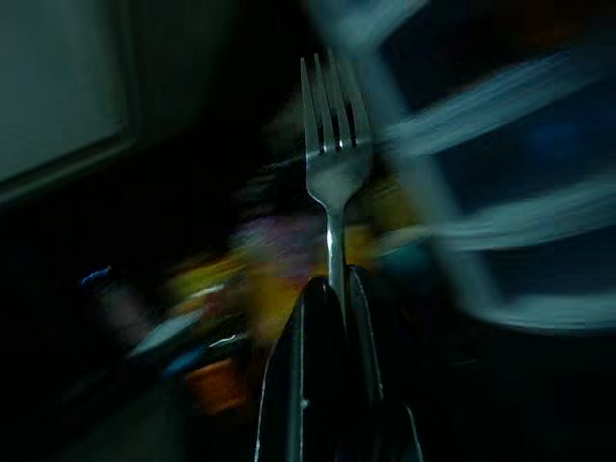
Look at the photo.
greater camera distance (the surface at (339, 186), the surface at (456, 124)): surface at (456, 124)
camera proximity the metal fork at pixel (334, 159) vs the surface at (304, 395): surface at (304, 395)
farther item, the surface at (351, 117) vs the surface at (359, 315): surface at (351, 117)
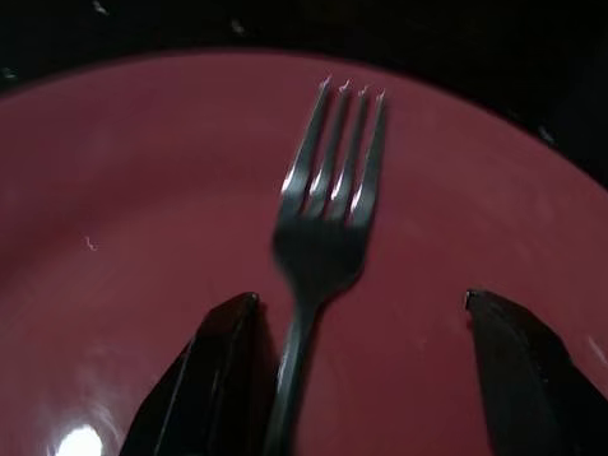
greater camera distance (the surface at (321, 64), the surface at (12, 144)): surface at (321, 64)
camera proximity the surface at (210, 445) vs the surface at (151, 124): surface at (210, 445)
farther item, the surface at (182, 433) vs the surface at (125, 350): surface at (125, 350)
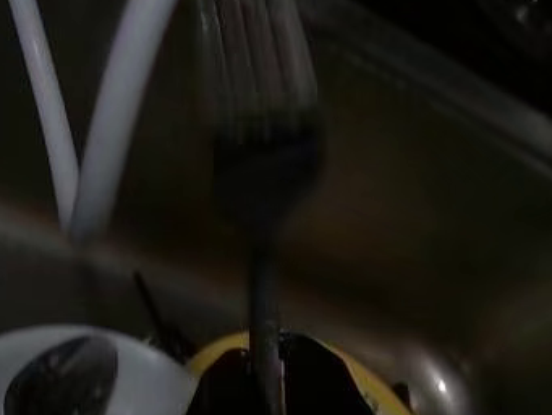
greater camera distance (the surface at (269, 341), the surface at (512, 378)): surface at (512, 378)
camera proximity the surface at (499, 339) vs the surface at (16, 367): surface at (16, 367)
farther item, the surface at (457, 334) vs the surface at (481, 107): surface at (457, 334)
